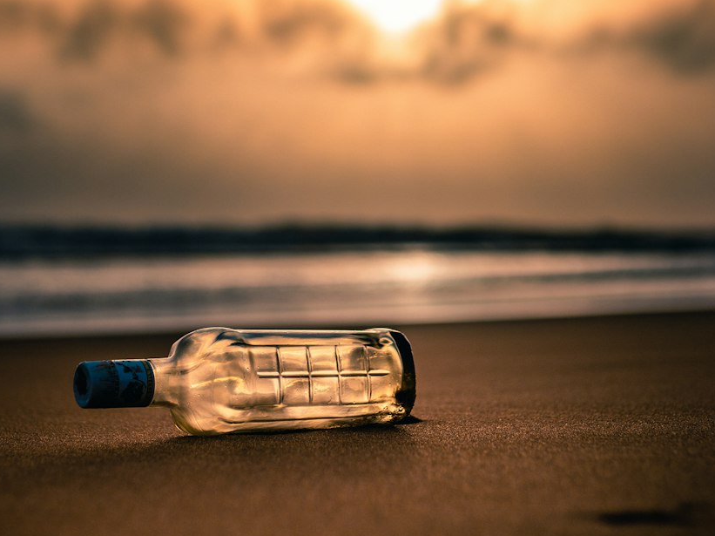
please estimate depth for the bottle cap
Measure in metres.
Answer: 0.839 m.
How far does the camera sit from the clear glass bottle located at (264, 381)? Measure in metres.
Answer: 0.922 m.
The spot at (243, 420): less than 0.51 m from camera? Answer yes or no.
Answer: No.
